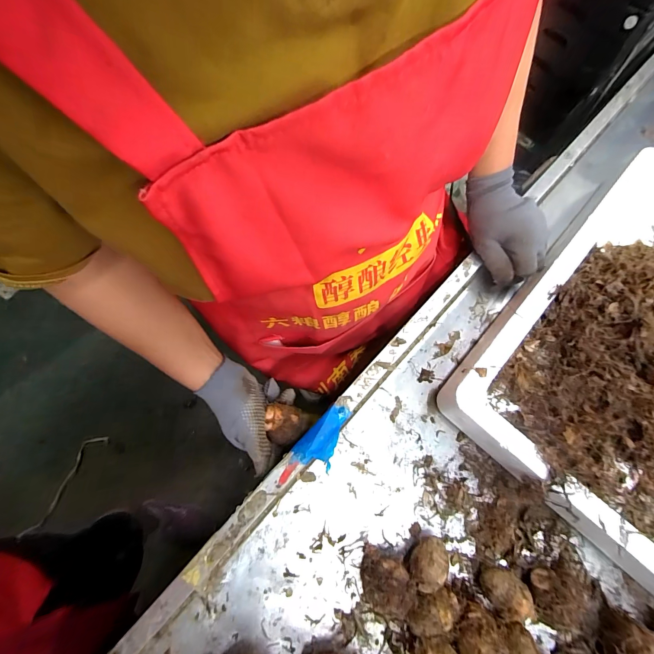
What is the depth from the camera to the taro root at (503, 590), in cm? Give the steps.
Edges: (486, 564), (523, 623)
Real size across the view ≈ 6.7 cm
Size in the image = √((523 - 486)² + (623 - 564)²) = 70 px
Focal length ≈ 330 px
Depth = focal length · real size / size in the image = 330 · 6.7 / 70 = 31.6 cm
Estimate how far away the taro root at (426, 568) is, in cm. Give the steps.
Edges: (429, 535), (429, 593)
Real size across the view ≈ 5.7 cm
Size in the image = 593 - 535 = 58 px
Depth = focal length · real size / size in the image = 330 · 5.7 / 58 = 32.4 cm
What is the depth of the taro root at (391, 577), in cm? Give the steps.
Edges: (380, 547), (392, 620)
Real size across the view ≈ 7.0 cm
Size in the image = √((392 - 380)² + (620 - 547)²) = 74 px
Depth = focal length · real size / size in the image = 330 · 7.0 / 74 = 31.2 cm
